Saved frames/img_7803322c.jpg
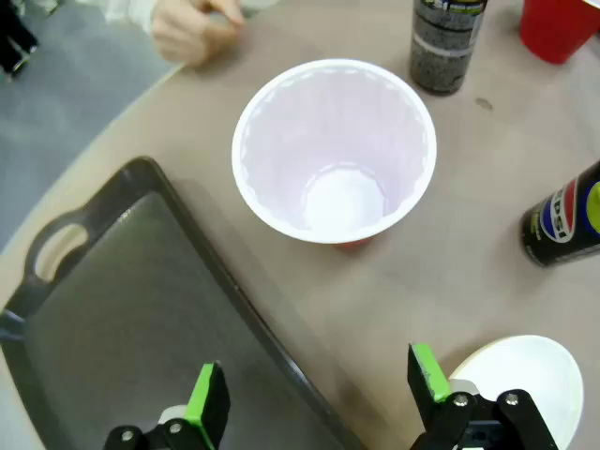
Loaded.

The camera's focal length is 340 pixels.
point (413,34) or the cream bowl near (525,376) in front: The cream bowl near (525,376).
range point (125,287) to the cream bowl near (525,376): 31.3 cm.
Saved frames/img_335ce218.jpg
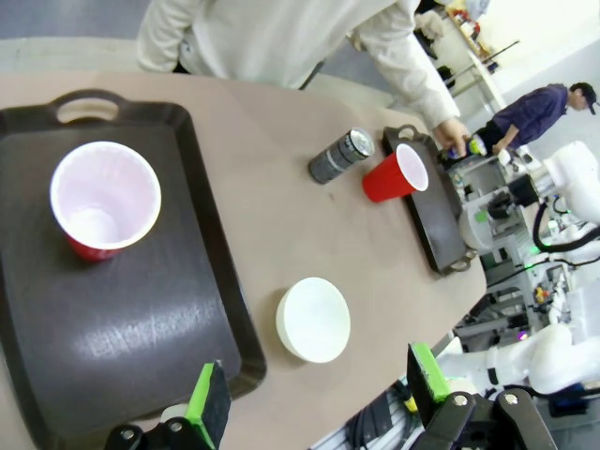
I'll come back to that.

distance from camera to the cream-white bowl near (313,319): 43.5 cm.
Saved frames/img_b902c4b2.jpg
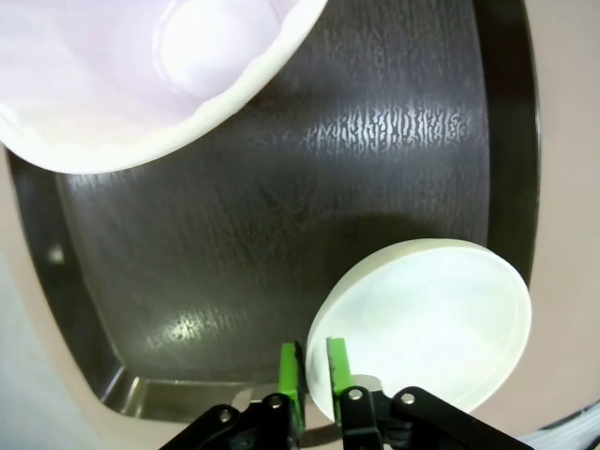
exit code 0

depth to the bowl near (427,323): 15.6 cm.
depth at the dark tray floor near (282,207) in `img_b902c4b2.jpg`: 17.2 cm.
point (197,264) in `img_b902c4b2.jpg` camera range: 18.3 cm.
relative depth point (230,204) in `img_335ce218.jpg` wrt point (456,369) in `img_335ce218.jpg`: -36.4 cm.
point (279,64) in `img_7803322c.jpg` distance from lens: 29.2 cm.
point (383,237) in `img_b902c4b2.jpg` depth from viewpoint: 17.7 cm.
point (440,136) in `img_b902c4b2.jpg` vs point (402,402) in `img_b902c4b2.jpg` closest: Point (402,402) in `img_b902c4b2.jpg`.
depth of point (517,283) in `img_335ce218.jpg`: 203.0 cm.
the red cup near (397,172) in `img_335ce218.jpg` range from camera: 59.3 cm.
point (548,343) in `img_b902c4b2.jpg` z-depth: 20.7 cm.
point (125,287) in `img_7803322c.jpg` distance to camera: 26.8 cm.
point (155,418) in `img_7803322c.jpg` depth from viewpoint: 23.8 cm.
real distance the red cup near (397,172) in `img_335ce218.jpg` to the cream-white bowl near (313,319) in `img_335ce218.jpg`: 31.5 cm.
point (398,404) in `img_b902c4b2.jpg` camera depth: 8.6 cm.
